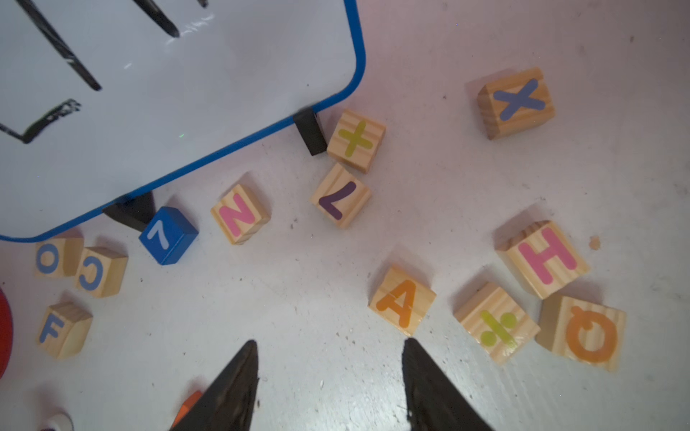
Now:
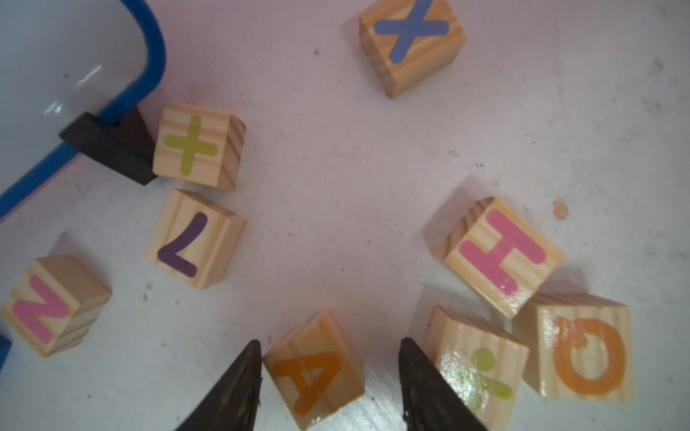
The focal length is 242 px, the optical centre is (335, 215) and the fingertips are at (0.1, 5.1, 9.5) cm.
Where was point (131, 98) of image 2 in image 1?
[328, 103]
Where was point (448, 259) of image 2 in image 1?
[508, 252]
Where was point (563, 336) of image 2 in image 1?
[576, 318]
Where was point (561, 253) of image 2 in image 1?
[588, 267]
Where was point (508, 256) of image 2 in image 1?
[550, 259]
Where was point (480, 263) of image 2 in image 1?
[530, 259]
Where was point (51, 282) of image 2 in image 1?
[246, 200]
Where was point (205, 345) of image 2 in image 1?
[325, 267]
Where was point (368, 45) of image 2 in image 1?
[484, 103]
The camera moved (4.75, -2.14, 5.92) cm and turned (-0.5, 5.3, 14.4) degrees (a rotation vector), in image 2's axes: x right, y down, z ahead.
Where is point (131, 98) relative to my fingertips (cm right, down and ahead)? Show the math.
In image 1: (328, 103)
Lens distortion: small
Without the rotation = (328, 103) rotated by (0.5, -5.3, -14.4) degrees = (277, 107)
Parallax in x = 277 - 131 = 146 px
Pixels from centre = 277 - 335 = -58 px
Depth = (focal length * move right - pixels from centre * move ahead) / parallax = (242 * 4.75 - (-58) * 5.92) / 146 = (1149.5 - (-343.36)) / 146 = 1492.86 / 146 = 10.2 cm
Right of the camera ≈ -8.6 cm
Down from the camera ≈ -4.6 cm
Offset = (right, down, depth) - fingertips = (-8.6, -4.6, 10.2) - (0.1, 5.1, 9.5) = (-8.7, -9.7, 0.7) cm
Would the fingertips close on that exact spot? no
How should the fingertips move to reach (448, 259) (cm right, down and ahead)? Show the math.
In image 1: (508, 252)
Lens distortion: small
Without the rotation = (508, 252) rotated by (0.5, -5.3, -14.4) degrees = (479, 209)
Parallax in y = 209 - 259 = -50 px
Pixels from centre = 209 - 215 = -6 px
Depth = (focal length * move down - pixels from centre * move ahead) / parallax = (242 * (-2.14) - (-6) * 5.92) / (-50) = (-517.88 - (-35.52)) / (-50) = -482.36 / (-50) = 9.6 cm
Right of the camera ≈ 4.5 cm
Down from the camera ≈ 1.6 cm
Offset = (right, down, depth) - fingertips = (4.5, 1.6, 9.6) - (0.1, 5.1, 9.5) = (4.4, -3.5, 0.1) cm
Would the fingertips close on that exact spot? no
